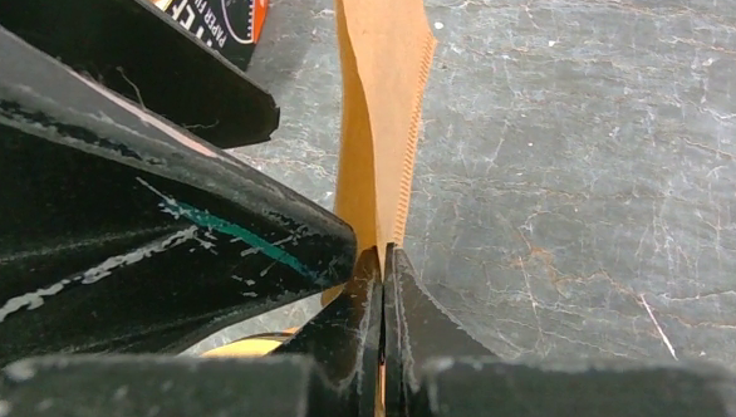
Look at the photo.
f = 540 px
**Roughly how far is point column 392, row 324 from point column 531, row 176 in the actual scene?**
0.354 m

**Say the depth of point column 506, row 24.**
0.464 m

**I'm checking: point column 531, row 176 further than 0.2 m from the camera? Return a boolean.**
True

**quick q: point column 392, row 324 under 0.06 m from the cam? Return a boolean.**
False

**How far from point column 506, row 24 is point column 497, row 259?**
0.209 m

**distance camera point column 217, row 402**
0.033 m

**Using depth, how far is point column 60, row 200 from point column 217, row 402?**
0.053 m

**Need depth of point column 60, row 200 from the camera.**
0.073 m

